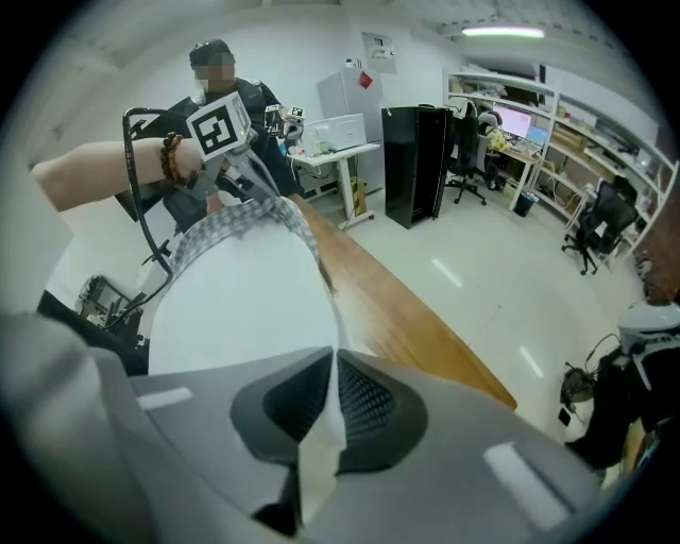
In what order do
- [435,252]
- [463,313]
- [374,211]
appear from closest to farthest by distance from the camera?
[463,313] → [435,252] → [374,211]

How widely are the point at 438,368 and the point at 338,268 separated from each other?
0.29 m

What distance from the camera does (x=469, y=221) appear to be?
1398mm

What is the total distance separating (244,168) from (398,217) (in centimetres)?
153.0

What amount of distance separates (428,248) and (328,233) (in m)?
1.15

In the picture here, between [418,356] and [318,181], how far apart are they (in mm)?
2352

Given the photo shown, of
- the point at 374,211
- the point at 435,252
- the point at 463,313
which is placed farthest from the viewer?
the point at 374,211

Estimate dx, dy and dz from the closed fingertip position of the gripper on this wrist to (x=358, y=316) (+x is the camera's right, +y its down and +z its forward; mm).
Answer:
(45, 35, 202)

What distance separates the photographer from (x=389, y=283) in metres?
0.34

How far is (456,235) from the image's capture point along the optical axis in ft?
4.34

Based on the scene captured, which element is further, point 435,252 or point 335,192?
point 335,192

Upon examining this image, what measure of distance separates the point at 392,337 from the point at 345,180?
1.33 metres

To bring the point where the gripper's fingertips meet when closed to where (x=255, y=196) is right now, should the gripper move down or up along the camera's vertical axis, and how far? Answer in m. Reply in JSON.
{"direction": "up", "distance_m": 0.178}

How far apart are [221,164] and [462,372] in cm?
49.1

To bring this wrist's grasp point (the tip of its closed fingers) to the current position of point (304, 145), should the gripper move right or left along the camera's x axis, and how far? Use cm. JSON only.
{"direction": "left", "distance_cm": 27.1}

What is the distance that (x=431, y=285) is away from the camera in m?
1.09

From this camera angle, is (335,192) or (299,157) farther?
(335,192)

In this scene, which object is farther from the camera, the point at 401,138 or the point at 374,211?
the point at 374,211

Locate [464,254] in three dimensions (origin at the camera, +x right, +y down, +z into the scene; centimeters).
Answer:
(107.9, -14.2, 118.1)

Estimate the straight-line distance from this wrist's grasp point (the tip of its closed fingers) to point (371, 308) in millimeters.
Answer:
221

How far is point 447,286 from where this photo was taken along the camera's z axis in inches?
41.38

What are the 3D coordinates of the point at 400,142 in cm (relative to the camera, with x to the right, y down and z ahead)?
(46.3, -97.5, 99.6)

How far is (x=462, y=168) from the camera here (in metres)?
1.33

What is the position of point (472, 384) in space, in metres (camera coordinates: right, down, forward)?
(0.217, 0.185, 0.185)

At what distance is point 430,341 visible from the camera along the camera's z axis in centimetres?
25.2

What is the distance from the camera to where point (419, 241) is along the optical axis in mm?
1357

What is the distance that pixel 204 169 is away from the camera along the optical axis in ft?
0.54
